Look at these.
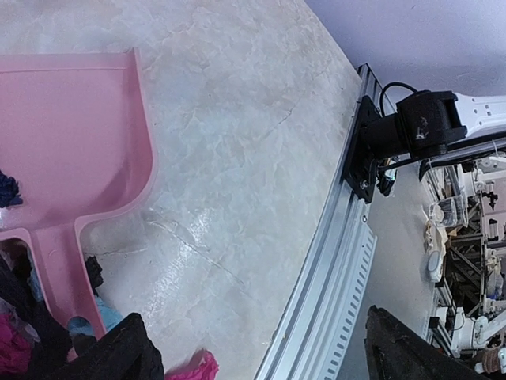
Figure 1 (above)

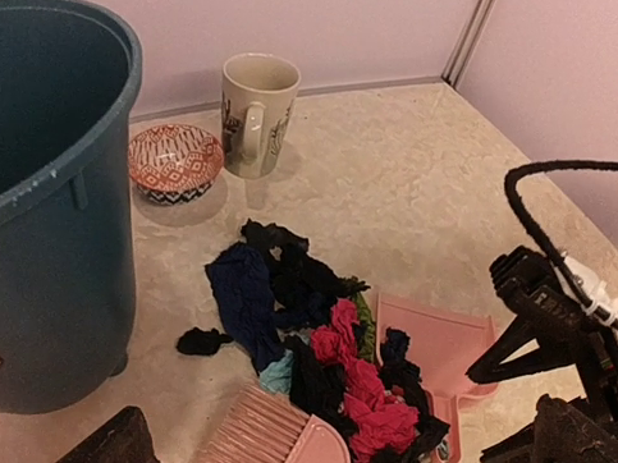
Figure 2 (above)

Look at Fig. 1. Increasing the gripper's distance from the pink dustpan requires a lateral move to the right.
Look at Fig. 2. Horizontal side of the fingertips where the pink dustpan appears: right
